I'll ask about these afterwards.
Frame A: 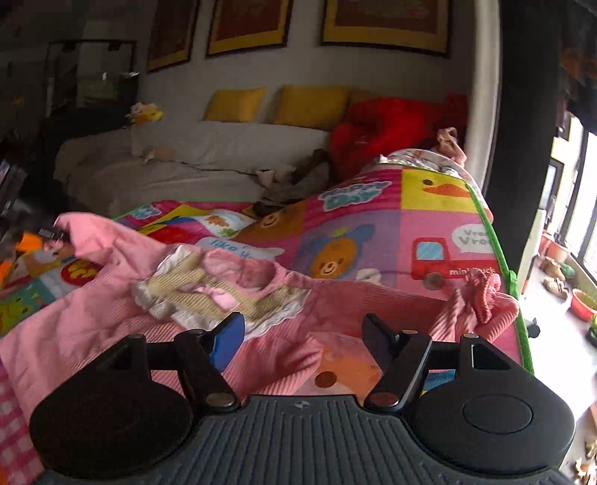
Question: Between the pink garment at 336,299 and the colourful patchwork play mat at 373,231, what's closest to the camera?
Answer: the pink garment

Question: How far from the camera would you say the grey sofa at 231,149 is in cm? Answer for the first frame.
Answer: 141.1 cm

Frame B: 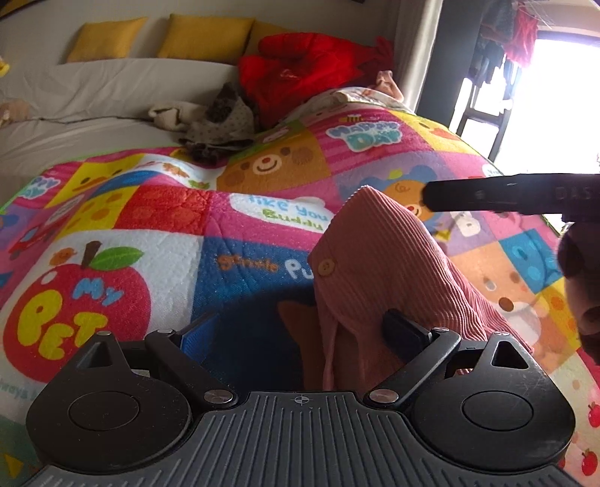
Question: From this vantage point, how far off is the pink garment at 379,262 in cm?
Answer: 15.3 cm

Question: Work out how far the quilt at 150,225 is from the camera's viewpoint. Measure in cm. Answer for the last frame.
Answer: 24.4 cm

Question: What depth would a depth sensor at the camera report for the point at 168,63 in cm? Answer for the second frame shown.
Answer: 87.0 cm

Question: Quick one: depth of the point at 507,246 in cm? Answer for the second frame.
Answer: 32.3 cm

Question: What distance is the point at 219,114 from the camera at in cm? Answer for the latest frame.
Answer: 76.4 cm

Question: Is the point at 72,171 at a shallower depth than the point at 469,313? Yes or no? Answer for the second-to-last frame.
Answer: no

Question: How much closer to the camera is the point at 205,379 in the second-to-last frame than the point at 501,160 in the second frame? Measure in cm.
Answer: 211.3 cm

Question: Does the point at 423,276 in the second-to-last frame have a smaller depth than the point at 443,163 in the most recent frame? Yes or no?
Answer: yes

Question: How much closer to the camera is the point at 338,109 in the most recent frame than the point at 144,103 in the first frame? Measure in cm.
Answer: 123.8 cm

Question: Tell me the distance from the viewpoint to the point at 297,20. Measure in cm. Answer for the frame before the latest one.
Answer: 118.8 cm

